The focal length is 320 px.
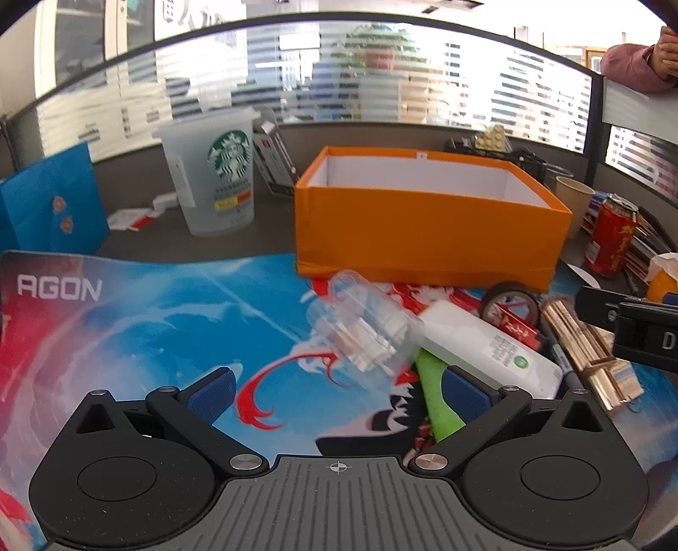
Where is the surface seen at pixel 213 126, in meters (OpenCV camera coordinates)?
(-0.162, -0.212, 0.341)

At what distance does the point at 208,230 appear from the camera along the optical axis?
435 mm

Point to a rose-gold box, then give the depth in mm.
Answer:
(589, 352), 199 mm

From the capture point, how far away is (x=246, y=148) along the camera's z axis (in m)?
0.401

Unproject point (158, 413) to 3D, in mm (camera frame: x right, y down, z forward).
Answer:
(-51, 34, 74)

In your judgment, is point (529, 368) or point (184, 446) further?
point (529, 368)

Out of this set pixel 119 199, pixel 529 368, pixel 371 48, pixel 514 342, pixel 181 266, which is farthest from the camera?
pixel 119 199

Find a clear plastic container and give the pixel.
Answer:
(365,331)

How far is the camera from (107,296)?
0.316m

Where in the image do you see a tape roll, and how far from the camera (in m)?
(511,303), 0.254 m

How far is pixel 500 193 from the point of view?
43.9 centimetres

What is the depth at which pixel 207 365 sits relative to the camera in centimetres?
24.6

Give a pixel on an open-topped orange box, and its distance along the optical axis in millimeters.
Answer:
(424, 229), 290 millimeters

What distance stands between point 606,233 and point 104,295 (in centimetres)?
67.2

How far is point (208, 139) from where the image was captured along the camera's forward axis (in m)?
0.348

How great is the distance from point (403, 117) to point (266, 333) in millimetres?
476

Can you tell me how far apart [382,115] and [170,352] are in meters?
0.520

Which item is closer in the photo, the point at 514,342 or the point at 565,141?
the point at 514,342

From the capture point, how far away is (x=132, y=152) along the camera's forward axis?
1.663ft

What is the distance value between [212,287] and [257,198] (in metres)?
0.279

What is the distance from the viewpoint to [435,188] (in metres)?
0.451

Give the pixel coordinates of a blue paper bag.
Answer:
(51, 204)
